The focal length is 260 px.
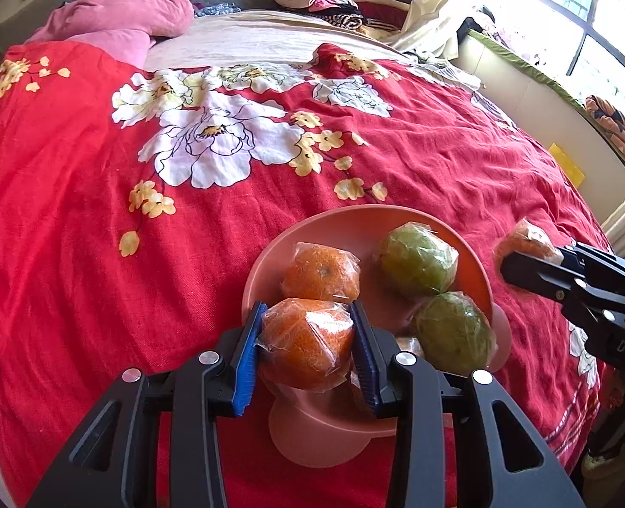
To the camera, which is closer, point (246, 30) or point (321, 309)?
point (321, 309)

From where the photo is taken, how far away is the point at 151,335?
112 millimetres

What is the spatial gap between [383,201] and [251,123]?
0.459ft

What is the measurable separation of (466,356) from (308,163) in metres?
0.17

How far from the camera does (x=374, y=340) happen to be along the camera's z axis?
90 millimetres

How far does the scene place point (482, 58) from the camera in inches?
43.24

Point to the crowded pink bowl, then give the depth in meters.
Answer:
(349, 225), 0.162 meters

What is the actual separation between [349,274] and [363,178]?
0.10 meters

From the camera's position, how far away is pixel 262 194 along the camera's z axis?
17.9cm

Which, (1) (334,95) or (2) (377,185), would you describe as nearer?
(2) (377,185)

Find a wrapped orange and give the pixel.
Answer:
[306, 342]

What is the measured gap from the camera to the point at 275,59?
40.7cm

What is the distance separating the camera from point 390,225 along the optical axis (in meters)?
0.17

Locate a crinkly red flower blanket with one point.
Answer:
(71, 229)

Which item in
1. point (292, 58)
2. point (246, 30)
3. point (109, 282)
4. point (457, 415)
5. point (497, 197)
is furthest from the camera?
point (246, 30)

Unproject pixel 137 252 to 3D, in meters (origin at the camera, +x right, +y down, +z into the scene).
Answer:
(-0.106, 0.000, 0.134)

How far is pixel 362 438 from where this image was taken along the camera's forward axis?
0.10 m

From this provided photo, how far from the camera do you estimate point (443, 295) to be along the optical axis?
0.13m

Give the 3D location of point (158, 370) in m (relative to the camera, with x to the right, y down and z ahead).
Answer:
(-0.075, 0.058, 0.104)

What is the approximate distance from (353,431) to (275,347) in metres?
0.06
